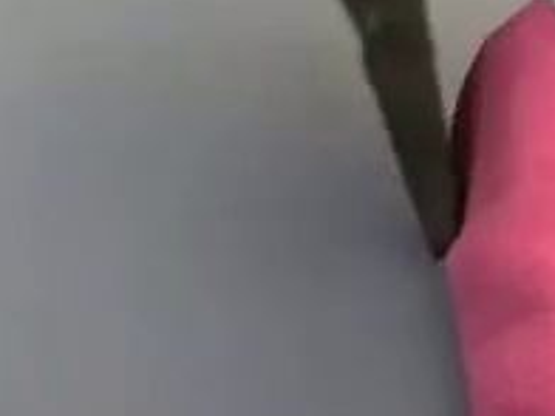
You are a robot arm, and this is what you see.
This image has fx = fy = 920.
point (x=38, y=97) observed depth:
191 millimeters.
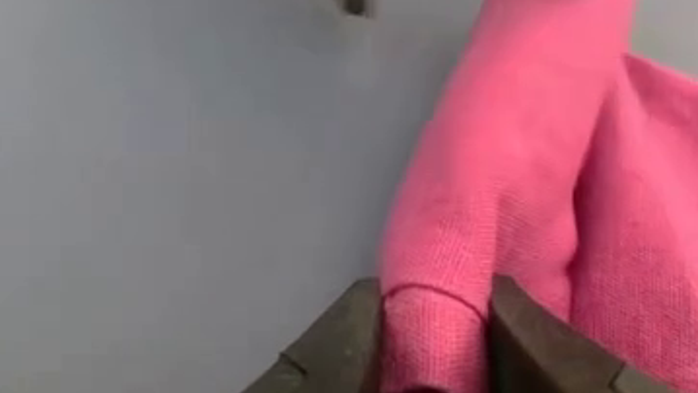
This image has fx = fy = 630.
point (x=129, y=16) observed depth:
161 millimeters.
